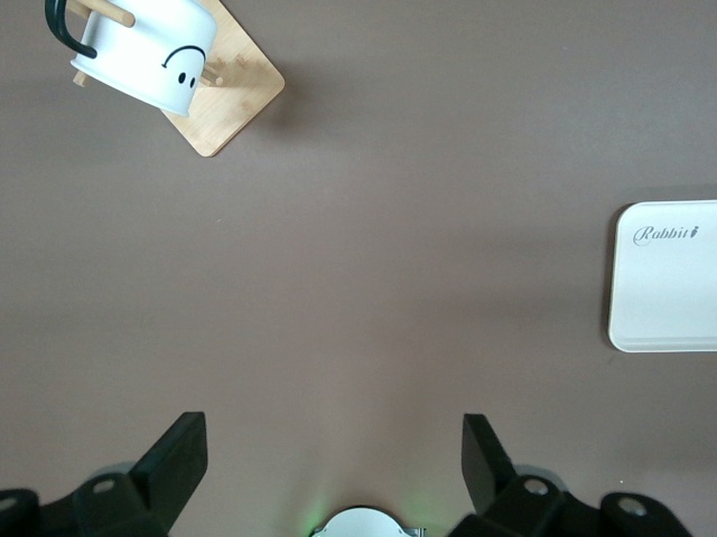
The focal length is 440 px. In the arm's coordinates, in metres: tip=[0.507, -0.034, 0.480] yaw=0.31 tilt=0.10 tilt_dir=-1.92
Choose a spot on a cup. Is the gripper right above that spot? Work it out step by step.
Cup: at (152, 60)
Spot straight below the gripper: (375, 260)
Error right in the image ≈ -0.162 m
Error up in the image ≈ 0.201 m
Image right, in the arm's axes = (cos(yaw), sin(yaw)) = (cos(0.31), sin(0.31)) = (0.952, 0.305)
Image up, in the arm's axes = (-sin(yaw), cos(yaw)) = (-0.305, 0.952)
Move = error right × image right + error up × image up = -0.162 × (0.952, 0.305) + 0.201 × (-0.305, 0.952) = (-0.216, 0.142) m
Goal = tip + move = (0.507, -0.034) + (-0.216, 0.142) = (0.291, 0.108) m
Length of the move = √((-0.216)² + 0.142²) = 0.258 m
Lined up (within 0.02 m)? 0.258 ≥ 0.02, so no
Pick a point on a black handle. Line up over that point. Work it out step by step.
Black handle: at (65, 39)
Spot straight below the gripper: (375, 260)
Error right in the image ≈ -0.211 m
Error up in the image ≈ 0.208 m
Image right, in the arm's axes = (cos(yaw), sin(yaw)) = (cos(0.31), sin(0.31)) = (0.952, 0.305)
Image up, in the arm's axes = (-sin(yaw), cos(yaw)) = (-0.305, 0.952)
Move = error right × image right + error up × image up = -0.211 × (0.952, 0.305) + 0.208 × (-0.305, 0.952) = (-0.264, 0.134) m
Goal = tip + move = (0.507, -0.034) + (-0.264, 0.134) = (0.243, 0.100) m
Length of the move = √((-0.264)² + 0.134²) = 0.296 m
Lined up already (within 0.02 m)? 0.296 ≥ 0.02, so no
